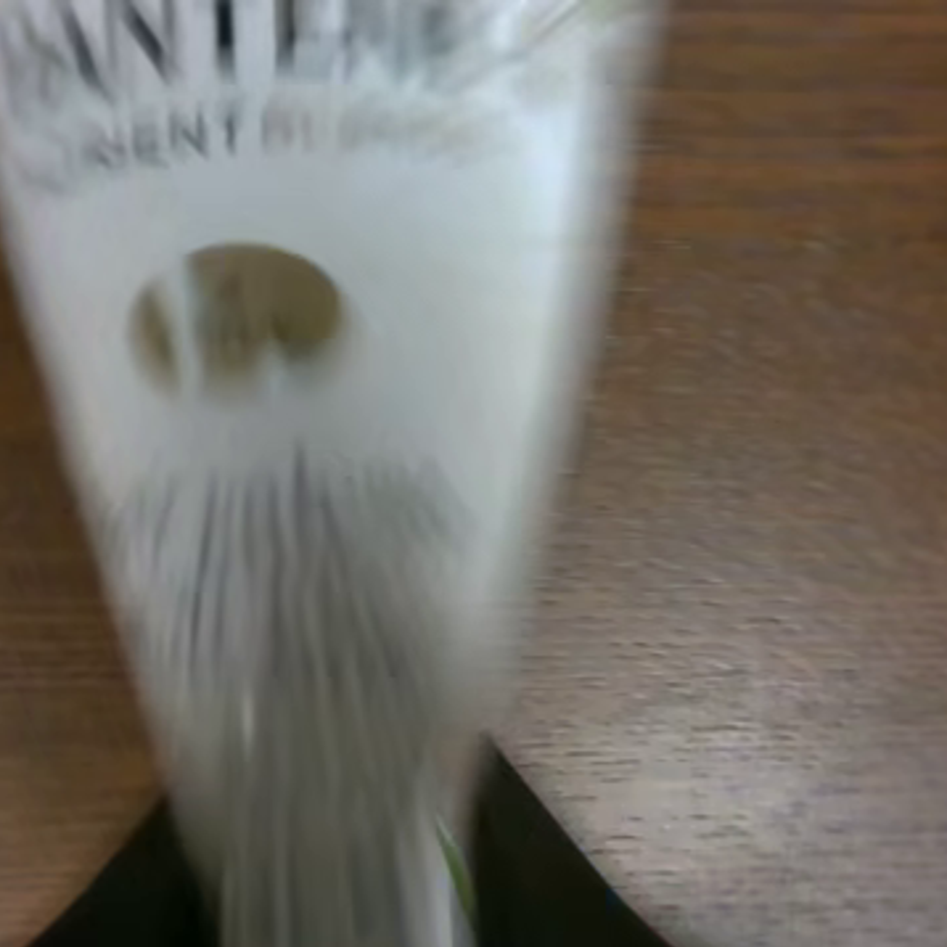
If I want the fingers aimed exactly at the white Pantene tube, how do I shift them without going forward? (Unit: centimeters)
0.6 centimeters left, 5.7 centimeters up
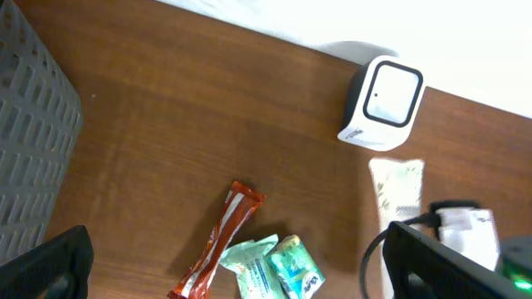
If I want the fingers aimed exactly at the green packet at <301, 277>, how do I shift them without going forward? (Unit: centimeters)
8.1 centimeters right, 27.1 centimeters down
